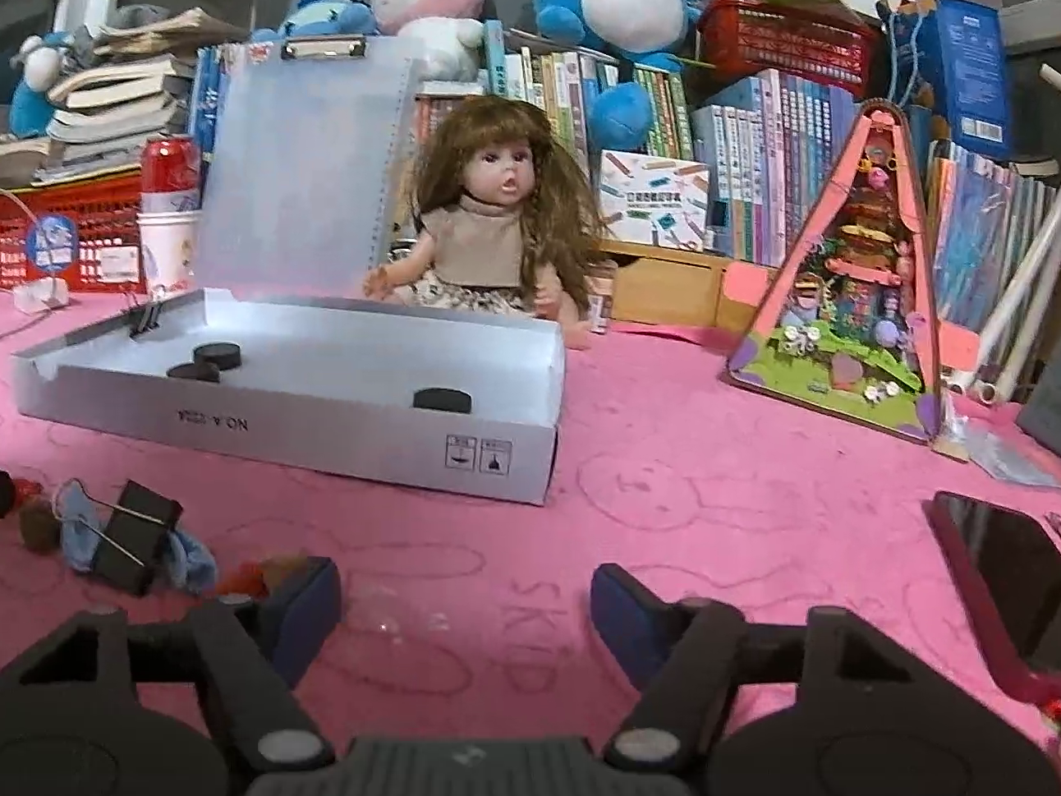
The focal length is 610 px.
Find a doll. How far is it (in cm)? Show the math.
Position in the image: (507, 209)
Opposite edges: (416, 192), (598, 237)
Apparent size = √((598 − 416)² + (237 − 192)²) = 187 px
Actual size ≈ 17.9 cm
Distance from the camera = focal length × actual size ÷ apparent size = 610 × 17.9 ÷ 187 = 58.4 cm
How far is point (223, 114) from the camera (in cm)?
59.2
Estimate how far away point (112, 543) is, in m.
0.17
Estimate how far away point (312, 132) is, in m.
0.58
